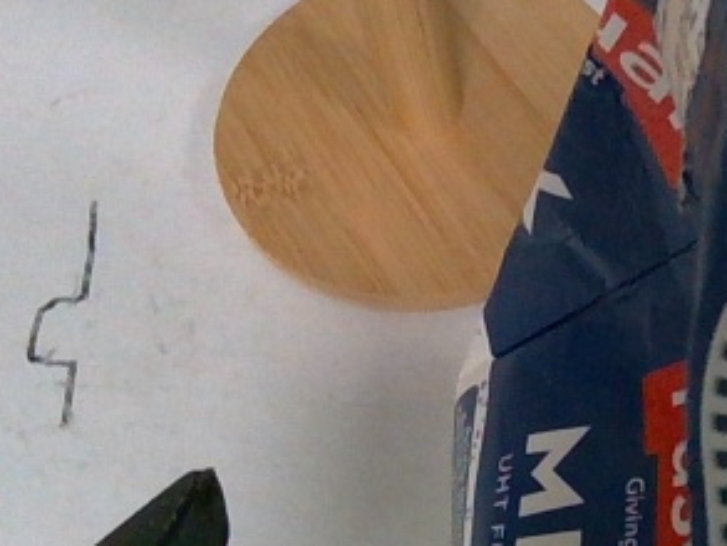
Q1. For this image, determine the depth of the point at <547, 212>.
A1. 0.128 m

Q2. Where in the image do you see the carton, and how far from the camera (in m)? (Use "None" if it's out of view.)
A2. <586, 532>, 0.115 m

